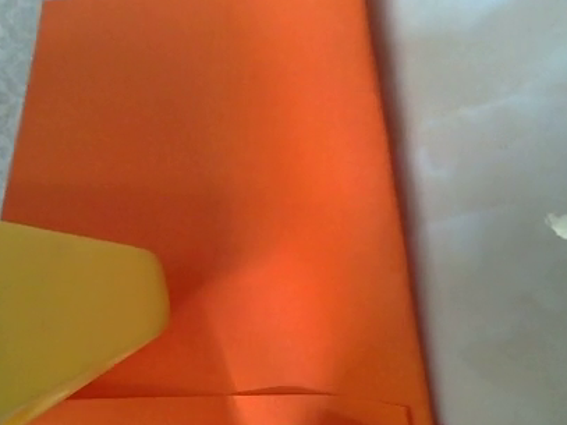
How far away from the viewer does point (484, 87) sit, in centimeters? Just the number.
7.8
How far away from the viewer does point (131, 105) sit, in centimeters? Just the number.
13.5
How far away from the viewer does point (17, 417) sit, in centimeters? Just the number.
7.5
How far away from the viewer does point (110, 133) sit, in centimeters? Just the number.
13.9
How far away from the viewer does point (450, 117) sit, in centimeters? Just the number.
8.2
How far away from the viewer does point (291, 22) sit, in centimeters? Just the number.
10.4
